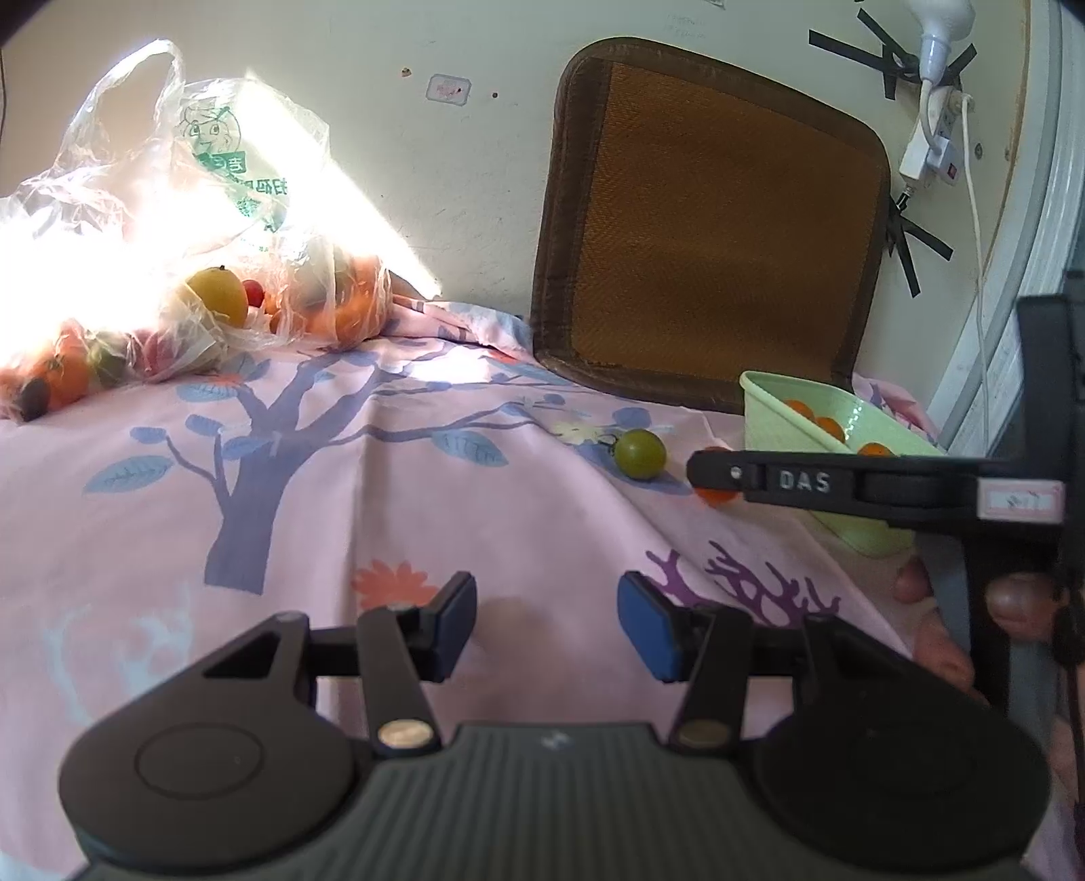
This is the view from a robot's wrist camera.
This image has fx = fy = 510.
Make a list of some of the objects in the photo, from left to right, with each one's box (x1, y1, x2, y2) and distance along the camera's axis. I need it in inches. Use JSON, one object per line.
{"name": "red round fruit", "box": [127, 329, 154, 375], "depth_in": 8.8}
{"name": "red round fruit", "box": [142, 331, 178, 380], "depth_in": 9.0}
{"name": "yellow round fruit", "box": [186, 266, 248, 328], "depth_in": 10.6}
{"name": "red round fruit", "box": [243, 279, 265, 308], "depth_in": 11.9}
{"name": "green round fruit", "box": [613, 429, 667, 481], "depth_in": 9.9}
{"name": "light green plastic basket", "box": [741, 371, 943, 558], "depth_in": 11.8}

